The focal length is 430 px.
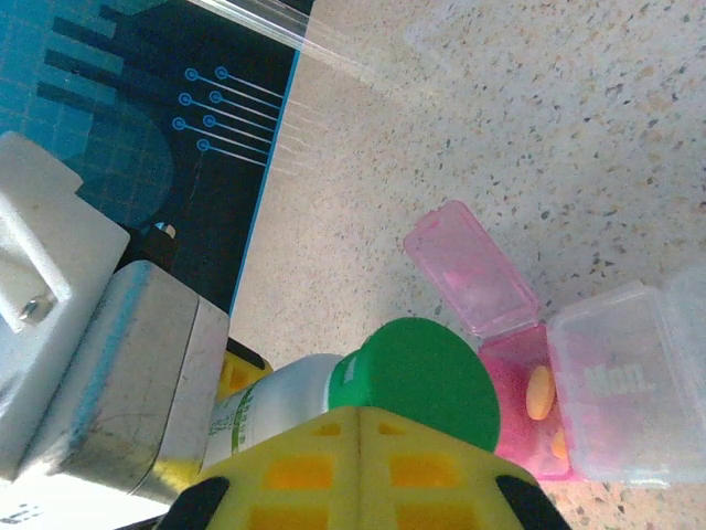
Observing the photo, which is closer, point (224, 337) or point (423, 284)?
point (224, 337)

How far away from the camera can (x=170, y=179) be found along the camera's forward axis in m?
0.627

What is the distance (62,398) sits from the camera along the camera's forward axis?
0.066 m

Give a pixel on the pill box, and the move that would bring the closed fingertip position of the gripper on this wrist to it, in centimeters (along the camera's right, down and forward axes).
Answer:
[618, 381], offset (5.5, -1.1, -0.1)

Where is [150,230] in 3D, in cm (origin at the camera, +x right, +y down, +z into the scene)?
(-4.7, -0.9, 10.0)

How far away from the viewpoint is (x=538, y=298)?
144mm

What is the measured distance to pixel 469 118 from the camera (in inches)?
7.99

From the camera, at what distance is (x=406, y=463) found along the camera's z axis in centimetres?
7.0

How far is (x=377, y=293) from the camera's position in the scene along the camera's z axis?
0.801 feet

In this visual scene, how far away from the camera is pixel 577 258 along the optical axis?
13.4cm

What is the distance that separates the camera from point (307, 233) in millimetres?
384

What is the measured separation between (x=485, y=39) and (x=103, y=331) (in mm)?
209

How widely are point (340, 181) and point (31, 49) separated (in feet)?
1.627

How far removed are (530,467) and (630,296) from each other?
62 millimetres

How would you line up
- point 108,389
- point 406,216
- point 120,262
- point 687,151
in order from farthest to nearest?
point 406,216 > point 687,151 > point 120,262 > point 108,389

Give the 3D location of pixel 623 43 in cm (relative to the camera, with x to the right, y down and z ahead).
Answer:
(8.6, -7.2, 13.7)

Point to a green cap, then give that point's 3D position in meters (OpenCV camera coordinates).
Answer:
[425, 381], at (0.016, 0.026, 0.099)

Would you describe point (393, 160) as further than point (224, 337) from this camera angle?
Yes

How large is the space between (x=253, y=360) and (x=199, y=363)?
0.304 feet
